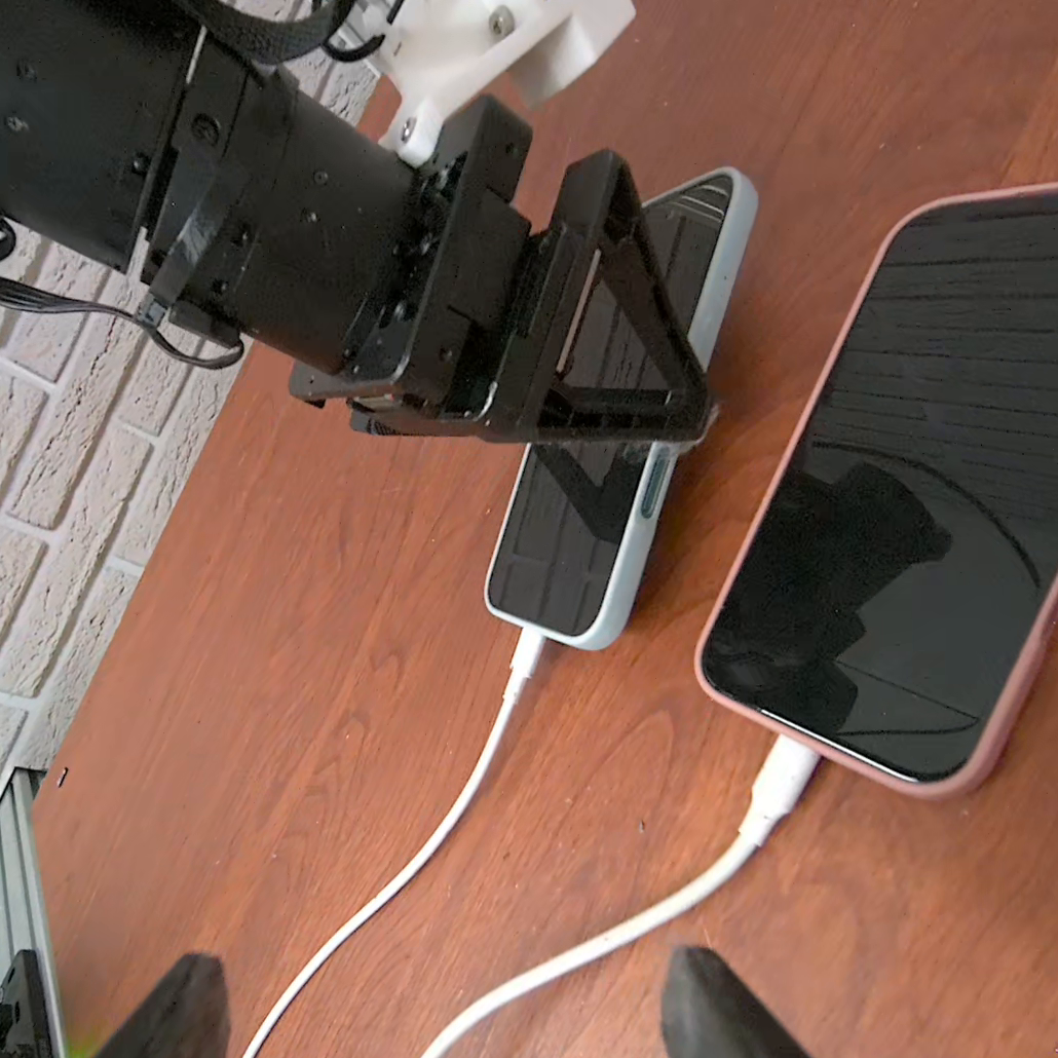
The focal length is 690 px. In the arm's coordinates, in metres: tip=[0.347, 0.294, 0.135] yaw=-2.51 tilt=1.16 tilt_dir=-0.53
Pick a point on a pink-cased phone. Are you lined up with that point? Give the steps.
Pink-cased phone: at (971, 473)
Going straight down, the gripper lands at: (779, 1017)
Gap right in the picture ≈ 0.078 m
Gap up in the picture ≈ 0.109 m
Picture right, in the arm's axes = (cos(yaw), sin(yaw)) = (cos(-2.51), sin(-2.51)) = (-0.807, -0.590)
Picture up, in the arm's axes = (-sin(yaw), cos(yaw)) = (0.590, -0.807)
Move = gap right · picture right + gap up · picture up = 0.078 · (-0.807, -0.590) + 0.109 · (0.590, -0.807) = (0.001, -0.134) m
Goal = tip + move = (0.347, 0.294) + (0.001, -0.134) = (0.348, 0.160) m
Distance to move = √(0.001² + (-0.134)²) = 0.134 m
Lined up (within 0.02 m)? 0.134 ≥ 0.02, so no
